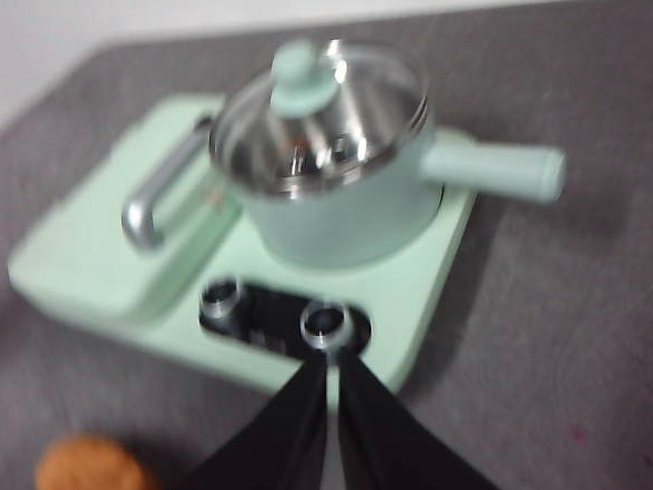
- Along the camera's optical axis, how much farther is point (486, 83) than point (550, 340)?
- about 20.4 centimetres
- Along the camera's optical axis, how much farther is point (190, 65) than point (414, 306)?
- about 48.7 centimetres
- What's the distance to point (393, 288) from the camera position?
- about 33.8 centimetres
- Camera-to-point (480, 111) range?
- about 51.7 centimetres
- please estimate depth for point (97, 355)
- about 45.4 centimetres
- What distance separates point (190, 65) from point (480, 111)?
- about 50.2 centimetres
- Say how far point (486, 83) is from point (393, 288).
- about 31.8 centimetres
